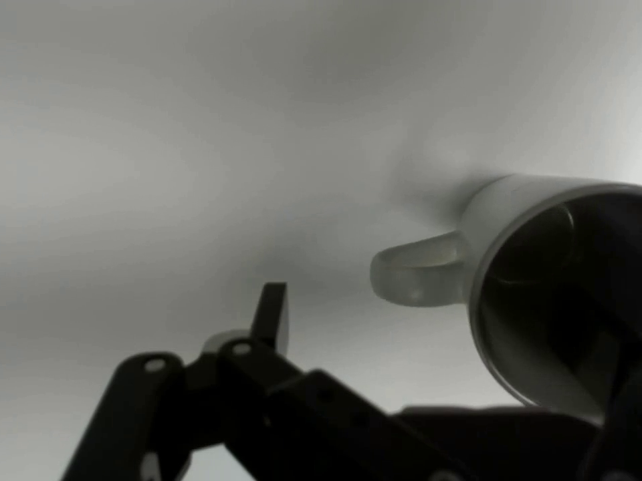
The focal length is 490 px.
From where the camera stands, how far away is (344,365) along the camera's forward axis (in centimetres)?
32.4

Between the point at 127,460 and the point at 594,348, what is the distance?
11.8 centimetres

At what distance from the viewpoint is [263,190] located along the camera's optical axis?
30.4cm

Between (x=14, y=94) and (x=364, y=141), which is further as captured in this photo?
(x=14, y=94)

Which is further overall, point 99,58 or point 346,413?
point 99,58

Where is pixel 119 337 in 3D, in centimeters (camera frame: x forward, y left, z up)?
(34.7, 14.1, -6.8)

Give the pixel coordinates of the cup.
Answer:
[505, 204]

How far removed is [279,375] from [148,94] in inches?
9.84

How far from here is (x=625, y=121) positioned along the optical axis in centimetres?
26.2

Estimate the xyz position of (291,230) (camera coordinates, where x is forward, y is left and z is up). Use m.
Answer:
(0.308, 0.018, 0.006)

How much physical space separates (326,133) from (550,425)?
224mm

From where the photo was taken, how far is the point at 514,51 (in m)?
0.263

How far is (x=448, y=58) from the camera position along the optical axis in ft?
0.883

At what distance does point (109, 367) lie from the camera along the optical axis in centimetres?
35.5

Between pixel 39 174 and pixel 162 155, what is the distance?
88 millimetres

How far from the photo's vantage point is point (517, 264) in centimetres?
28.4

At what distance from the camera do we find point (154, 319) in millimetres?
339
